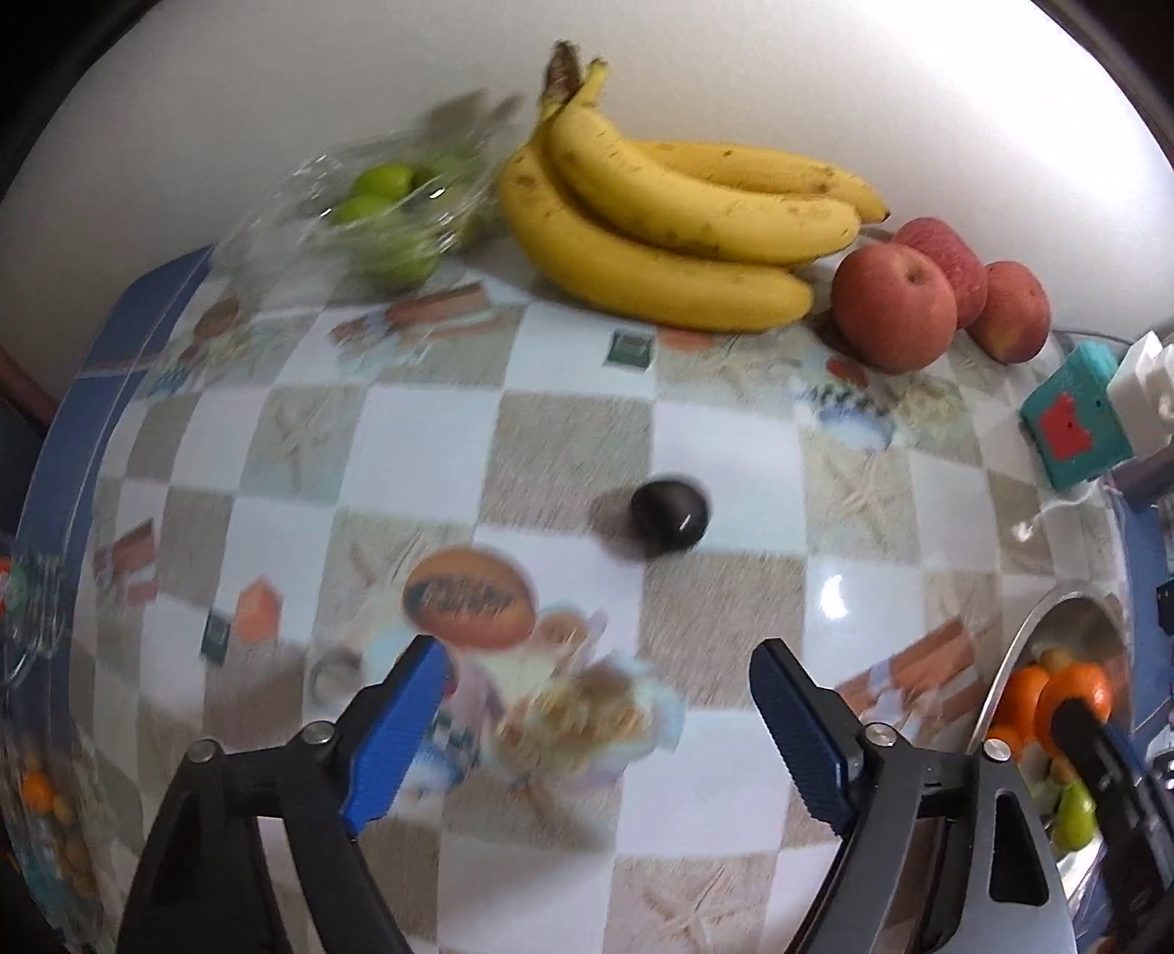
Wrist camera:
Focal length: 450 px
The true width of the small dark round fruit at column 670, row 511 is 27 millimeters.
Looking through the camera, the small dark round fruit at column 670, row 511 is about 154 millimeters away.
